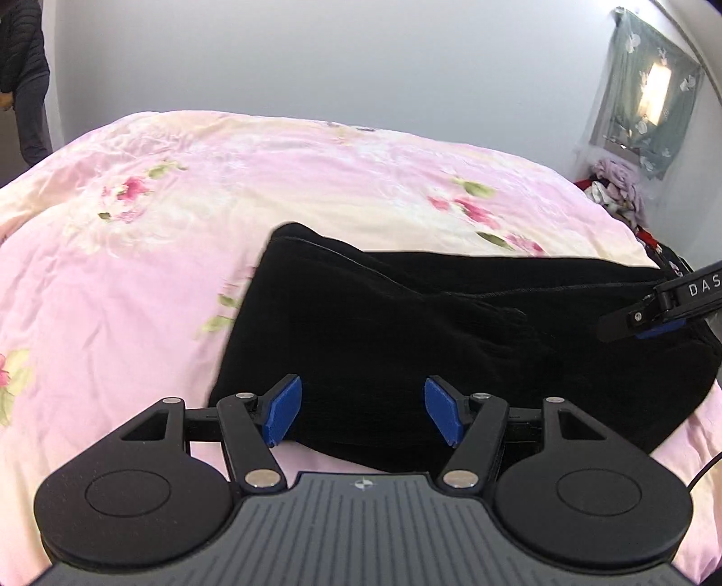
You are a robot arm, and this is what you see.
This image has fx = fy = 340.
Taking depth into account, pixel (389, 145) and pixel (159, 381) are 61.4 centimeters apart.
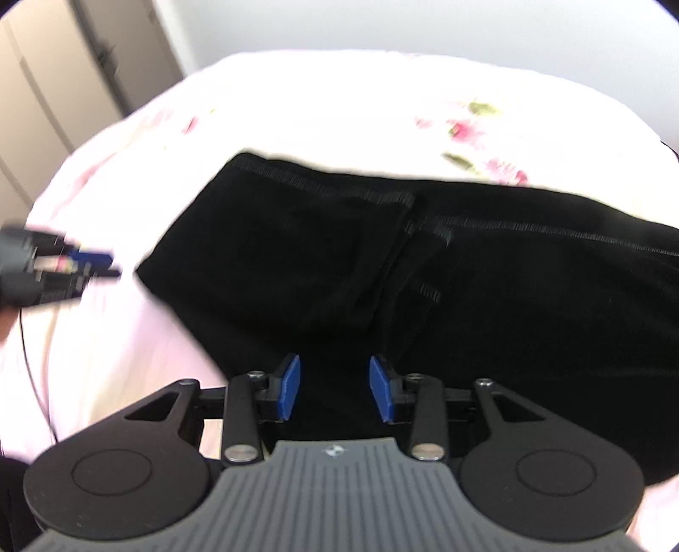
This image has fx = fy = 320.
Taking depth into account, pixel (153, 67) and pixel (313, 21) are 167.4 centimeters apart.
